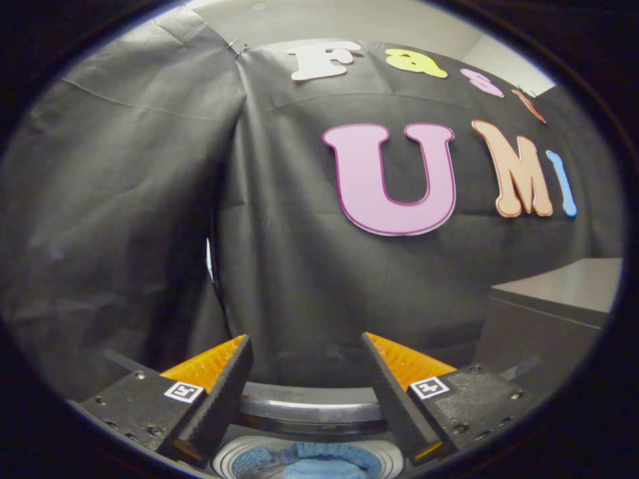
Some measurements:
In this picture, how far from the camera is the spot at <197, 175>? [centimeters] 32.3 centimeters.
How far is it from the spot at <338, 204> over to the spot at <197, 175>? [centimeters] 25.5 centimeters.
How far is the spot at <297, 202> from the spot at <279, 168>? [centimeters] 8.7 centimeters.
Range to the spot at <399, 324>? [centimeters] 31.9 centimeters.
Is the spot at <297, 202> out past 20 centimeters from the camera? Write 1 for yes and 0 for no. 1
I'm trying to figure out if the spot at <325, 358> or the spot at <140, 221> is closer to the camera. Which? The spot at <140, 221>.
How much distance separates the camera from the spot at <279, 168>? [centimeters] 38.5 centimeters.
